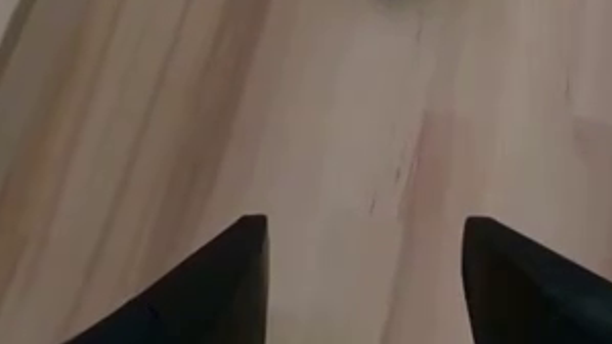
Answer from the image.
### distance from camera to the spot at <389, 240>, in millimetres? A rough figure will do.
Approximately 385 mm.

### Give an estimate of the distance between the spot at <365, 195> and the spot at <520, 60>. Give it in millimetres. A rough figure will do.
Approximately 137 mm.

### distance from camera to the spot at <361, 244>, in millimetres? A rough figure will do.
Approximately 383 mm.

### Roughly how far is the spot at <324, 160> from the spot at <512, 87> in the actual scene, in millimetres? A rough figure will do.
Approximately 130 mm.

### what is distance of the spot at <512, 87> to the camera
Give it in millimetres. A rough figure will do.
Approximately 415 mm.

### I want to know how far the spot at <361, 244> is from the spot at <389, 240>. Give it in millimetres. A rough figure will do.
Approximately 17 mm.

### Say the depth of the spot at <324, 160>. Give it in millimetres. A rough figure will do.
Approximately 395 mm.

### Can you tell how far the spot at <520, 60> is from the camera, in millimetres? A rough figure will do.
Approximately 421 mm.

